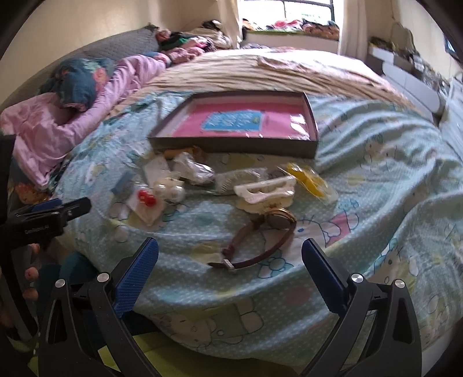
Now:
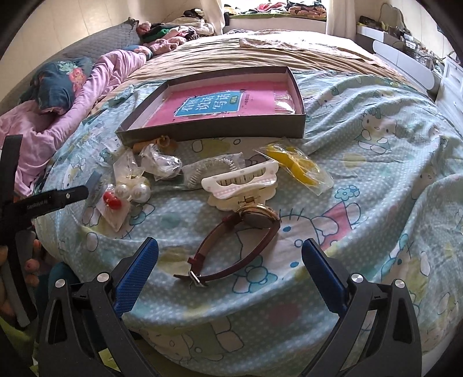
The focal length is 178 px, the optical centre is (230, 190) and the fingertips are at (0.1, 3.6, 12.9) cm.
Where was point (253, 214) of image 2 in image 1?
[277, 216]
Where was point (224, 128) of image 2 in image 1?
[249, 146]
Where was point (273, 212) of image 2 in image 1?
[292, 215]
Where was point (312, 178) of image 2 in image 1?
[322, 191]
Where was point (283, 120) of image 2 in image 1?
[299, 144]
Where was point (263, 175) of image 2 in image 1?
[283, 187]
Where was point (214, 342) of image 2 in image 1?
[237, 323]
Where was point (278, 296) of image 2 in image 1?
[294, 280]
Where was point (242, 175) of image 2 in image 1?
[267, 185]
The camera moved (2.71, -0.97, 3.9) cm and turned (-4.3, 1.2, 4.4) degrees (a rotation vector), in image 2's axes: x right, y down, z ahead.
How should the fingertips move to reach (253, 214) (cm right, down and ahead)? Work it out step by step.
In image 1: (277, 216)
Lens distortion: too large to triangulate
Estimated depth: about 14.5 cm
Right of the camera = (x - centre x) * depth / focal length = (253 - 230) * 14.5 / 178 = 1.9 cm
Down from the camera = (y - centre y) * depth / focal length = (214 - 190) * 14.5 / 178 = 2.0 cm
Offset = (right, down, depth) - fingertips = (1.9, 2.0, 14.5) - (0.1, 3.6, 12.9) = (1.8, -1.6, 1.6) cm
Would the fingertips close on that exact spot? no
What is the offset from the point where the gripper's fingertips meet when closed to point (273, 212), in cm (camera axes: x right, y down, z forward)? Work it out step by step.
In image 1: (292, 215)
Lens distortion: too large to triangulate
Estimated depth: about 13.4 cm
Right of the camera = (x - centre x) * depth / focal length = (273 - 230) * 13.4 / 178 = 3.2 cm
Down from the camera = (y - centre y) * depth / focal length = (212 - 190) * 13.4 / 178 = 1.7 cm
Offset = (right, down, depth) - fingertips = (3.2, 1.7, 13.4) - (0.1, 3.6, 12.9) = (3.1, -1.9, 0.5) cm
Would the fingertips close on that exact spot? no
